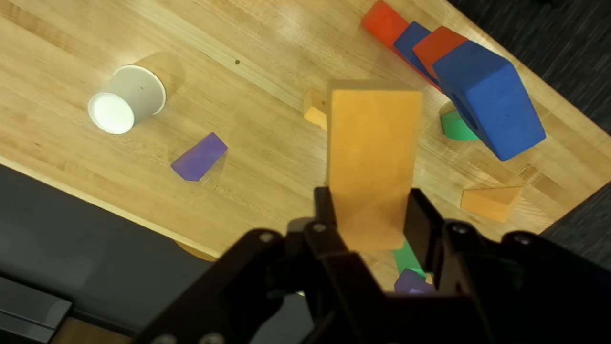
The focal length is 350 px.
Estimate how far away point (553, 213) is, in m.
0.646
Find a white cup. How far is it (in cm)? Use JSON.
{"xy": [141, 93], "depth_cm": 47.6}
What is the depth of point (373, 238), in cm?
17.0
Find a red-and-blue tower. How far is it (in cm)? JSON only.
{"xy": [477, 81], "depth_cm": 24.8}
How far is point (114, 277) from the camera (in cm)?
210.8
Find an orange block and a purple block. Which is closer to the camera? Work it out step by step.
Orange block: pixel (375, 163), depth ≈ 15.8 cm
Purple block: pixel (199, 157), depth ≈ 56.3 cm
Compare the depths: 15.8 < 56.3
Answer: orange block
